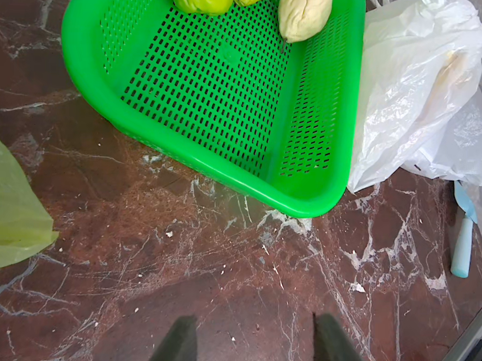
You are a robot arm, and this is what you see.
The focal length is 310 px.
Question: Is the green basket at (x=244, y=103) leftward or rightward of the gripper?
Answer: Looks like left.

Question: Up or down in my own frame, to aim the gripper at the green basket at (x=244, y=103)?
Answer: Shift down.

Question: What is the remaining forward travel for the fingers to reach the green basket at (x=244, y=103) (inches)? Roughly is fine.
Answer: 12 inches forward.

